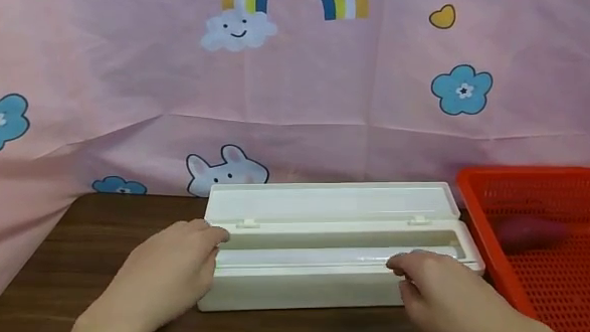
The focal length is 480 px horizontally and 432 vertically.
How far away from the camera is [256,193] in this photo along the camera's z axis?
0.66 m

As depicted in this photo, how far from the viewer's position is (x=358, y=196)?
0.67 metres

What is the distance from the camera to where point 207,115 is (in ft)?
2.36

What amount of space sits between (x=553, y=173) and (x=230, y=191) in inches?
18.19

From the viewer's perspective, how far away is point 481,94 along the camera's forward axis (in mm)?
629

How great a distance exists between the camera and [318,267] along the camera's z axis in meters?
0.57

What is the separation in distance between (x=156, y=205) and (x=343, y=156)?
1.029 ft

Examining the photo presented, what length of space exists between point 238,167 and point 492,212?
1.284 feet

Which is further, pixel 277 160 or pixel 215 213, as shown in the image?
pixel 277 160

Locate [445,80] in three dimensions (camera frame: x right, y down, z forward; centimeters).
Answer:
(20.1, -12.5, 62.2)

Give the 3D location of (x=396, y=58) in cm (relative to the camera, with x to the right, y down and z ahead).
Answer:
(13.2, -15.5, 60.9)

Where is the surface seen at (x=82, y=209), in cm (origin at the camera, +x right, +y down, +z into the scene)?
(-32.8, 7.4, 78.5)

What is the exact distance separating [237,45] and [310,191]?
245 mm

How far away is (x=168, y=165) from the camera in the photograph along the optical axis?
0.77 m

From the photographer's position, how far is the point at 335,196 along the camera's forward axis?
2.201 feet

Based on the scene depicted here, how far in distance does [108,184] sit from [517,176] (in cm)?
63.0

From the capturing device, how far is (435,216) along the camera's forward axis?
2.083ft

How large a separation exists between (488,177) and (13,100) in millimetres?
615

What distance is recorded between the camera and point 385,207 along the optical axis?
660mm
